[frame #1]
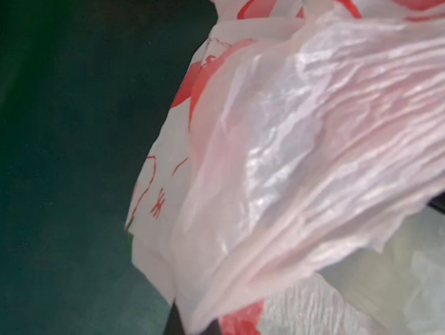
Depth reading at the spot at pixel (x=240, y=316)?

Approx. 9.4 cm

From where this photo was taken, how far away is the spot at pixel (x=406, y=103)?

Approx. 7.1 cm

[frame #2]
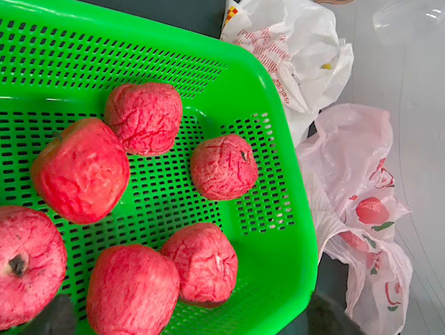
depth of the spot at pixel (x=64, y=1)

Approx. 21.5 cm

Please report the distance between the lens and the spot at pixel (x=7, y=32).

Approx. 20.4 cm

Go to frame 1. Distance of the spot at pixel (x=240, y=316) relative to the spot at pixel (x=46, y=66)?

Approx. 31.4 cm

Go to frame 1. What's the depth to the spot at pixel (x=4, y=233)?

Approx. 29.4 cm

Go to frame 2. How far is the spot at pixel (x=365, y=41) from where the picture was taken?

Approx. 72.1 cm

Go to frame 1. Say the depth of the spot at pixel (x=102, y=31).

Approx. 33.2 cm

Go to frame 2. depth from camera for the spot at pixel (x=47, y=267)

Approx. 20.2 cm

